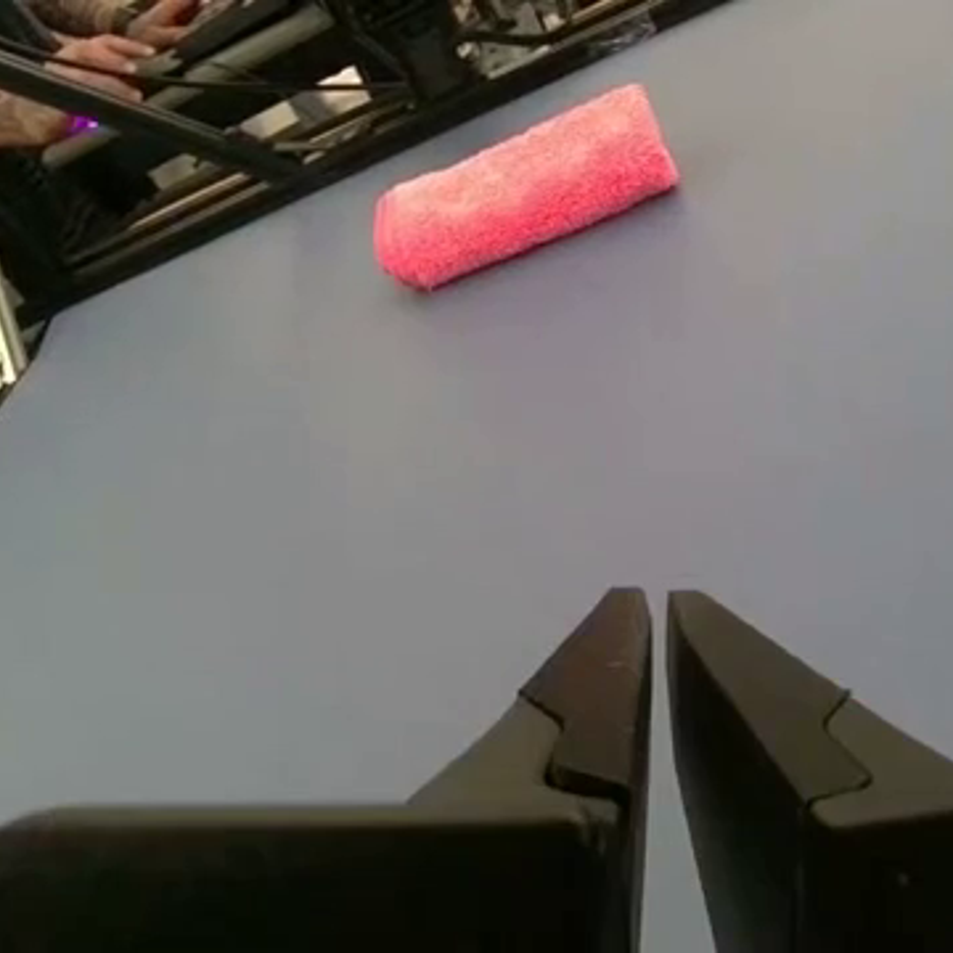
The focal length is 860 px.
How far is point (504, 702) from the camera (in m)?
0.28
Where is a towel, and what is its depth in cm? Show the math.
Position in the image: (583, 168)
Opposite edges: (376, 257), (660, 132)
Size in the image = √((660 − 376)² + (257 − 132)²) = 310 px
Physical size ≈ 16.8 cm
Distance = focal length × physical size ÷ size in the image = 860 × 16.8 ÷ 310 = 46.6 cm
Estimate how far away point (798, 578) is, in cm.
26.9
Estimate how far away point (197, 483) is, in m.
0.44
